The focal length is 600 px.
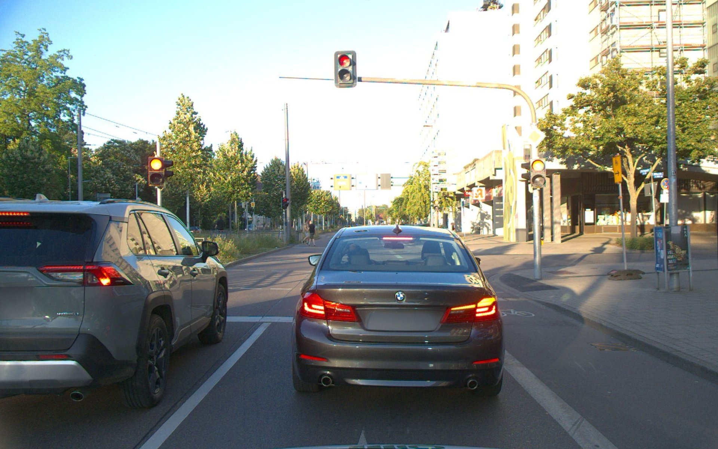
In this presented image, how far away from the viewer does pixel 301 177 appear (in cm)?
6194

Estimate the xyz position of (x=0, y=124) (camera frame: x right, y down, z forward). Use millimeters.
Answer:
(-36514, -9235, 60473)

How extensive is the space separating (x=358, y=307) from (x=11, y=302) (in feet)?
7.89

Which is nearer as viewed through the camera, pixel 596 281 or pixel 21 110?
pixel 596 281

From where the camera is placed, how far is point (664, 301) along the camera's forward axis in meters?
10.5

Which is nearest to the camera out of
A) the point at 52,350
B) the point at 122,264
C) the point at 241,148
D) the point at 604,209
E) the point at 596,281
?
the point at 52,350

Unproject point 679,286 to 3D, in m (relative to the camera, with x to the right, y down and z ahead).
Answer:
(6.36, 1.27, 12.20)

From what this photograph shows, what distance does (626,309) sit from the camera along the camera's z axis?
32.3 ft

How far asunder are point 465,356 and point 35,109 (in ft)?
228

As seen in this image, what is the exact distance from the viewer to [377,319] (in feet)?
14.9

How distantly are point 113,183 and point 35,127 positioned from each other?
10500mm

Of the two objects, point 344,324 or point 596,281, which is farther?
point 596,281

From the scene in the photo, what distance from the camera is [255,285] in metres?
14.6

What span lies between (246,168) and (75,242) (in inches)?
1181

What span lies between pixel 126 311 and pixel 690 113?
103 feet

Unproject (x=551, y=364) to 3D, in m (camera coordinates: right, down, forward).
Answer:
(2.07, 1.51, 6.69)

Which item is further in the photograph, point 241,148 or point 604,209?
point 604,209

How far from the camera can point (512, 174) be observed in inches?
1671

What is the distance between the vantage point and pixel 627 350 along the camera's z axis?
7.46m

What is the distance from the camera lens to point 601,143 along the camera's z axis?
32.2 metres

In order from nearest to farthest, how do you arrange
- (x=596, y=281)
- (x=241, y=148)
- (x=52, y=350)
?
(x=52, y=350) → (x=596, y=281) → (x=241, y=148)

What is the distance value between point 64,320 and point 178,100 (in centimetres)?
2359

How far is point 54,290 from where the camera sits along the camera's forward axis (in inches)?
162
